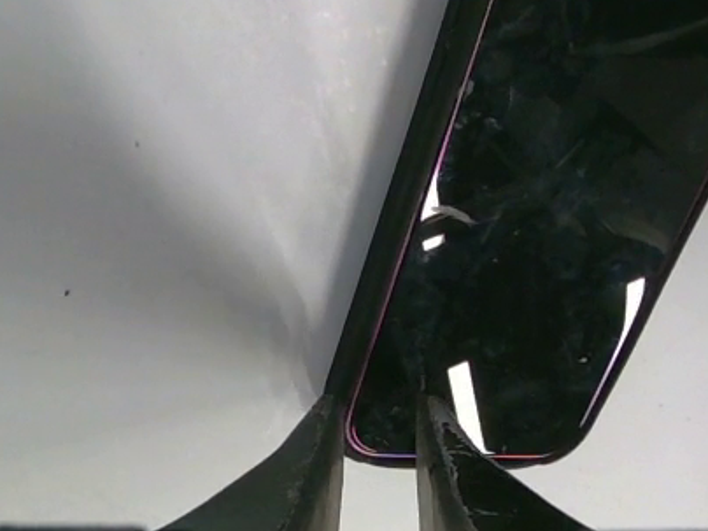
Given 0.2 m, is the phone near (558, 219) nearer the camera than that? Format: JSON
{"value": true}

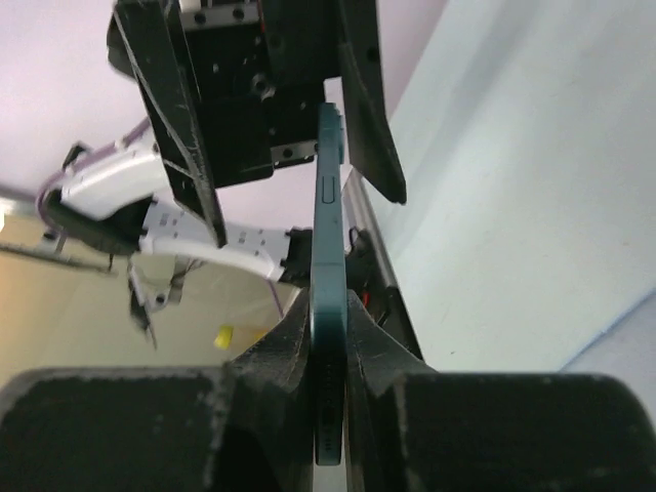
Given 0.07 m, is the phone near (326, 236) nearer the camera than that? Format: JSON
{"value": false}

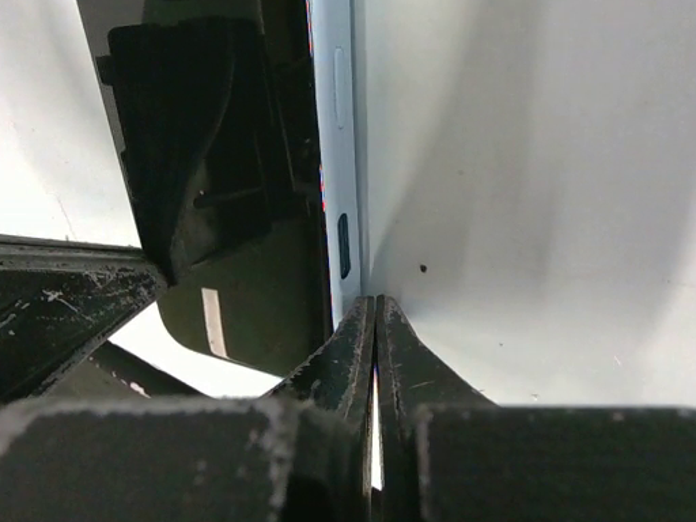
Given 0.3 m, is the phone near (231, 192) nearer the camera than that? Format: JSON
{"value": true}

